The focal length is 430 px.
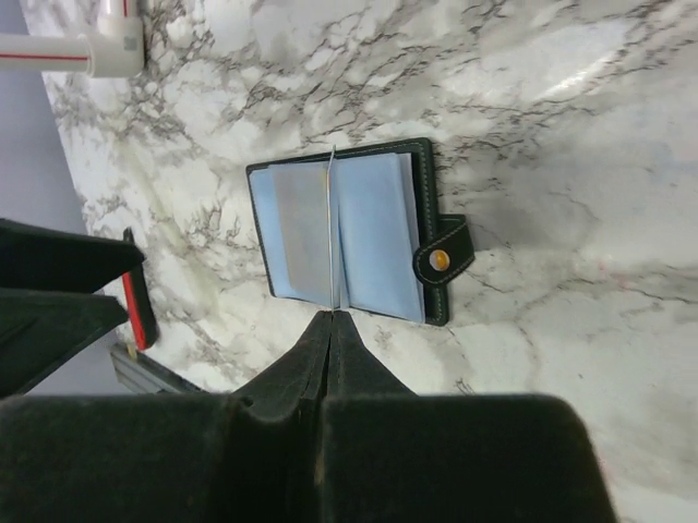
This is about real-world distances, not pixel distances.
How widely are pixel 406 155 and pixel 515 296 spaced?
90 millimetres

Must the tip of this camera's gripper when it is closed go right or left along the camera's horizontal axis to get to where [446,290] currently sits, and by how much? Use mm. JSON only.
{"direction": "right", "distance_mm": 59}

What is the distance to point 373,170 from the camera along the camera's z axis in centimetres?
23.2

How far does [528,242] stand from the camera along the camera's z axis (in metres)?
0.200

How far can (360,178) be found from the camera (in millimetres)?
241

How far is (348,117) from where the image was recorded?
25.0 cm

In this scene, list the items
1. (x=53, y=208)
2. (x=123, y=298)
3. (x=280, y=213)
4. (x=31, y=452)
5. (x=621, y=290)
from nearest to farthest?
(x=31, y=452), (x=621, y=290), (x=280, y=213), (x=123, y=298), (x=53, y=208)

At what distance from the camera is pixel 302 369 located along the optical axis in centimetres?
9.2

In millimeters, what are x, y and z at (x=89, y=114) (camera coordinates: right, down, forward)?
(-315, -179, 510)

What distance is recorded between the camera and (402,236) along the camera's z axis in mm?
230

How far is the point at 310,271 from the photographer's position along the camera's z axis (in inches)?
11.54

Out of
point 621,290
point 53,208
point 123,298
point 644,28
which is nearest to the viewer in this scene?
point 644,28

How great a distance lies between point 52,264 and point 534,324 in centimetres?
26.6

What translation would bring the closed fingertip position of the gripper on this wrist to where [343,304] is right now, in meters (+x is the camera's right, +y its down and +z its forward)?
(0.000, 0.007, 0.136)

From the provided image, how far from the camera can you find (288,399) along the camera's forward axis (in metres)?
0.075

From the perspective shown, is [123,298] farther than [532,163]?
Yes

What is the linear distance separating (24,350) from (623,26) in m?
0.276

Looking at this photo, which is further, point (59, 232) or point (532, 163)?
point (59, 232)

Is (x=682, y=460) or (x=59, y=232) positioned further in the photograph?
(x=59, y=232)

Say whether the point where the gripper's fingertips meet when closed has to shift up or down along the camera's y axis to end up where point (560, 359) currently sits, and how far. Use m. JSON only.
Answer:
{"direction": "down", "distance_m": 0.027}

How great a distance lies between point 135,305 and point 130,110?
24.1 centimetres

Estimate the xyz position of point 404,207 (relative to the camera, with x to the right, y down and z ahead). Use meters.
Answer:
(0.027, -0.029, 0.223)

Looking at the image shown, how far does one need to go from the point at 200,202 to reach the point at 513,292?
0.292 metres

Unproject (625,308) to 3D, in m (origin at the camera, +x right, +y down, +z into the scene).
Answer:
(0.116, 0.019, 0.180)

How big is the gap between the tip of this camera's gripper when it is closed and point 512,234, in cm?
10.5

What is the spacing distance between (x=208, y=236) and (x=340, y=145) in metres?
0.194

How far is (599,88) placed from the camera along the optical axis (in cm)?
16.4
